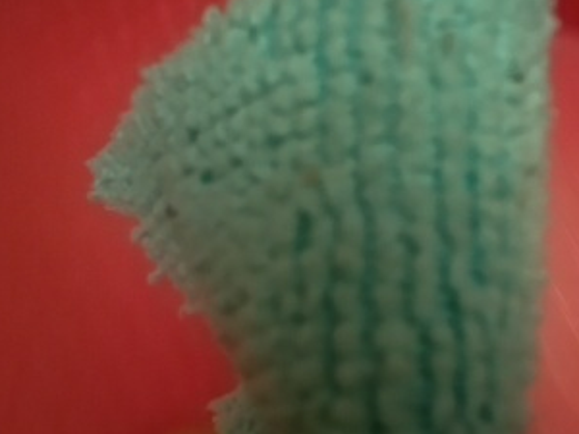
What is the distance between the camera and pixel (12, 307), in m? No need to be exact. 0.15
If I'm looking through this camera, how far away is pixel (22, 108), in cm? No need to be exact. 16
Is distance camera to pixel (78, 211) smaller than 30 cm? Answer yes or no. Yes
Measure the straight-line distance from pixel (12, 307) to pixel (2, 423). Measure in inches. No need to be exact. 1
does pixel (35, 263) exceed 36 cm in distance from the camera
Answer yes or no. No
